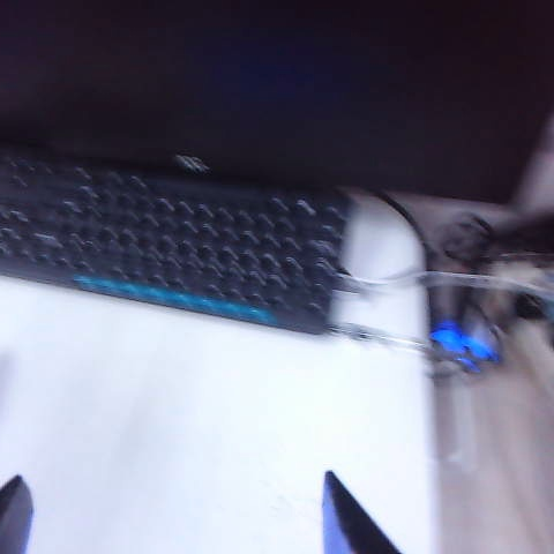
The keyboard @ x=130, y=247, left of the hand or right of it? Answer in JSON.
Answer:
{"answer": "left"}
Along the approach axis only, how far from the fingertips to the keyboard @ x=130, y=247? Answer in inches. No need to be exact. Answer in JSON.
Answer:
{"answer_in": 14}
